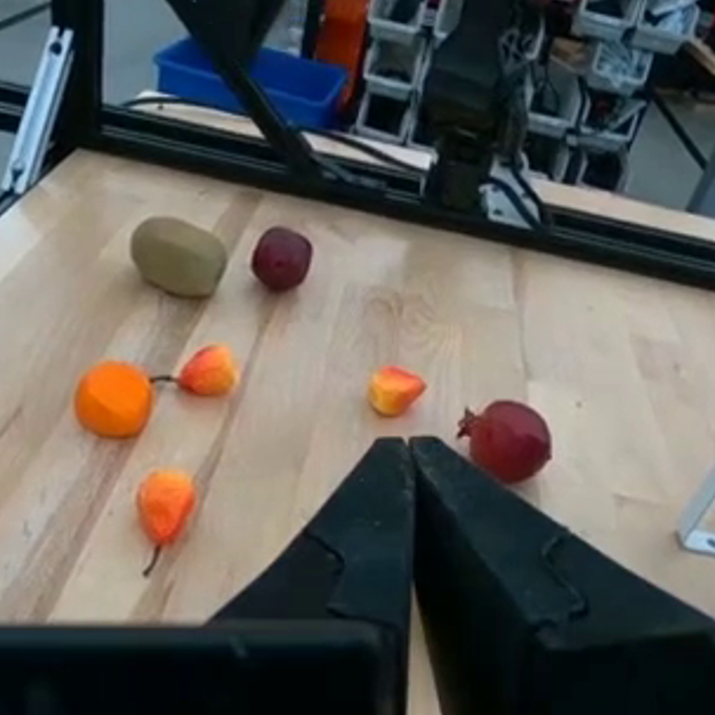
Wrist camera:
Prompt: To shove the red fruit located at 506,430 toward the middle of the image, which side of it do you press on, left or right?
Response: Right.

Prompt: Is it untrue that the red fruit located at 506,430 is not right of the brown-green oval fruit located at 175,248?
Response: Yes.

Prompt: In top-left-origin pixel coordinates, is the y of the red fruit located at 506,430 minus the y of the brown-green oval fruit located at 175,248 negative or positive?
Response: Positive.

